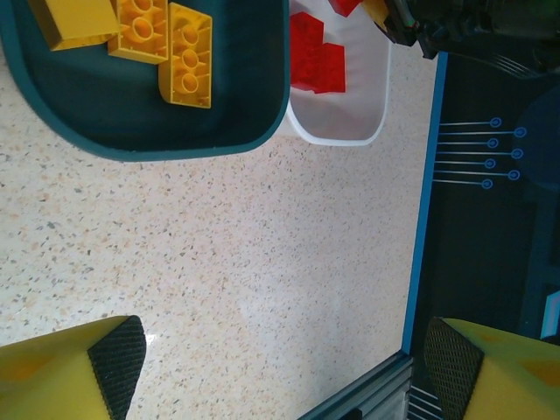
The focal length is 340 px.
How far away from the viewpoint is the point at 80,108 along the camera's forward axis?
209mm

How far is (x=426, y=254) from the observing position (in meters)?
0.686

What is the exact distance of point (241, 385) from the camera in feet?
1.143

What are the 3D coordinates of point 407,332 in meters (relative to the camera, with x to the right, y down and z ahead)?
(0.254, 0.244, 0.676)

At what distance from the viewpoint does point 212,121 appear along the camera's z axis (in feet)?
0.863

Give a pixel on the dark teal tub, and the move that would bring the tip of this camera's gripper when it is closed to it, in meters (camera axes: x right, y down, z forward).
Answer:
(132,118), offset (-0.102, -0.096, 0.138)

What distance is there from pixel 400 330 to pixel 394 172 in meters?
0.303

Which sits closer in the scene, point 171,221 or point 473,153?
point 171,221

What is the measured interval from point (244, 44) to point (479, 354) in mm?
247

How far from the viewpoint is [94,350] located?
71mm

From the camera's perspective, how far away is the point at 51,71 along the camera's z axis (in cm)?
19.6

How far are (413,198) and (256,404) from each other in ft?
1.381

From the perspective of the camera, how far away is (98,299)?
0.235 metres

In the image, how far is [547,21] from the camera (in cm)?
18.9

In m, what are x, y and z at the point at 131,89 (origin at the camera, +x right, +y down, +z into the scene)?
(-0.100, -0.081, 0.229)

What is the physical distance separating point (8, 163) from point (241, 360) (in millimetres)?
262

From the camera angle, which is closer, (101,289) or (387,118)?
(101,289)

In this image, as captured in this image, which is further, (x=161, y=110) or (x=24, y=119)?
(x=161, y=110)
